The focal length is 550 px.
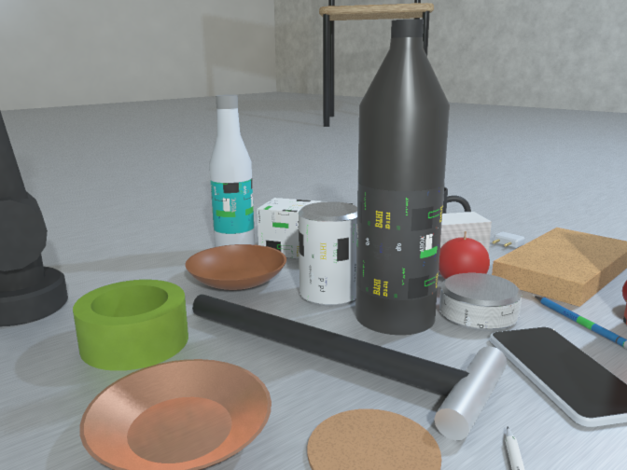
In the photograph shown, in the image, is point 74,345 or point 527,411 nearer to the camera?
point 527,411

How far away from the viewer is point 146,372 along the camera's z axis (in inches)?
18.68

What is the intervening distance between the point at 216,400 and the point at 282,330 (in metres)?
0.110

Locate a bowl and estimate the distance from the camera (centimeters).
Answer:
[235,266], 75.7 centimeters

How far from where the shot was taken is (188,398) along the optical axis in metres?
0.465

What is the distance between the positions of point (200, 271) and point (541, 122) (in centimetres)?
197.0

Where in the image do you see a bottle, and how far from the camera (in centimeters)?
(230, 179), 75.8 centimeters

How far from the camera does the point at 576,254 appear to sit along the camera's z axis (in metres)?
0.727

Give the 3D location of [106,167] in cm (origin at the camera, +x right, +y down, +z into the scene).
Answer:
(-56.8, -18.6, 148.6)

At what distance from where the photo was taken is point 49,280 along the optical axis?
636mm

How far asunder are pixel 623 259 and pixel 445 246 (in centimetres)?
24.3

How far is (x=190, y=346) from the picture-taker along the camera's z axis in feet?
1.830

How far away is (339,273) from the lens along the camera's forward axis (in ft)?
2.068

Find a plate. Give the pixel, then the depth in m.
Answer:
(175, 416), 0.442 m

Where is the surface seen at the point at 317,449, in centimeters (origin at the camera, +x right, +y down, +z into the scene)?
(0.3, 15.9, 40.6)

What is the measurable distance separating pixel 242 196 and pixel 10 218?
0.983ft

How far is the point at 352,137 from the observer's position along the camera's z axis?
196.2 centimetres

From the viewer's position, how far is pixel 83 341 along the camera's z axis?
1.699ft
